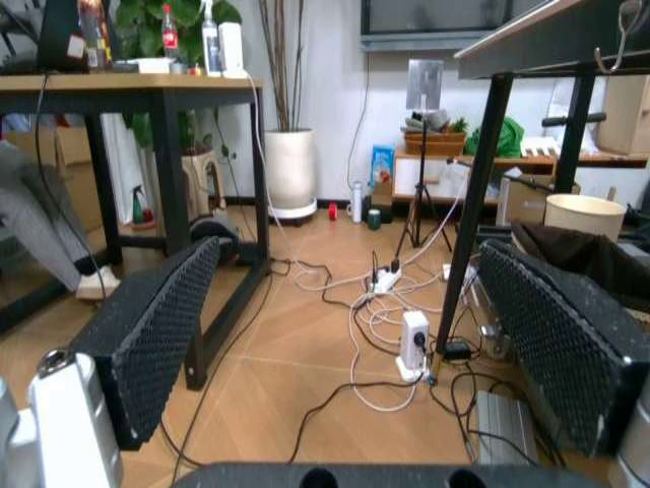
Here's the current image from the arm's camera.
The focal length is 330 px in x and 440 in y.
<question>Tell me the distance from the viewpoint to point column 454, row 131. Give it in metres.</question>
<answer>2.13 m.</answer>
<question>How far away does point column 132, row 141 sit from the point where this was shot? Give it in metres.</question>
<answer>2.29 m.</answer>
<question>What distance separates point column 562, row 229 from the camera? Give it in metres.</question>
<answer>1.16 m.</answer>
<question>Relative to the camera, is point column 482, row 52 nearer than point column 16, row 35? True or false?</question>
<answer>True.</answer>
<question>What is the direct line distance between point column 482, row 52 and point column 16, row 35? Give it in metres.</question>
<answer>3.06 m.</answer>
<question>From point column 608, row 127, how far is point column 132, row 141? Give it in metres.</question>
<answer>3.13 m.</answer>
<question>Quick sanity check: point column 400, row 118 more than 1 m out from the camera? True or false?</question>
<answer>True.</answer>
